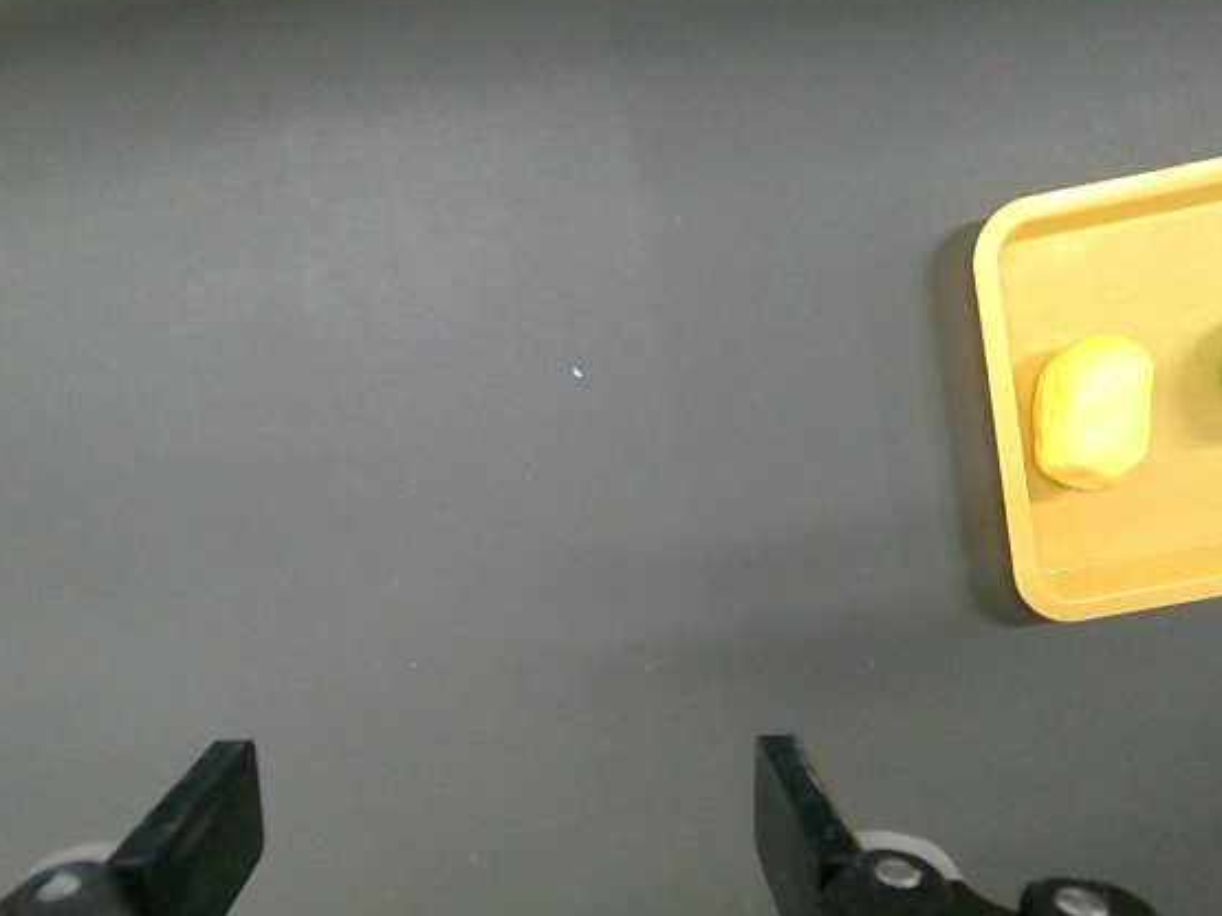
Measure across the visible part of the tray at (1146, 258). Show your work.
True size ≈ 26.2 cm
Opposite edges: (1113, 181), (1167, 604)
Size in the image = √((1167 − 1113)² + (604 − 181)²) = 426 px
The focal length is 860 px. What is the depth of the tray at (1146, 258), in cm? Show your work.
Depth = focal length × true size ÷ size in the image = 860 × 26.2 ÷ 426 = 52.9 cm
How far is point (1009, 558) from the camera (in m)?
0.557
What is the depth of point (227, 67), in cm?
53.3
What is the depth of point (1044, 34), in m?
0.514
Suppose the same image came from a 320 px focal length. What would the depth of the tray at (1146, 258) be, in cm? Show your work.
Depth = focal length × true size ÷ size in the image = 320 × 26.2 ÷ 426 = 19.7 cm
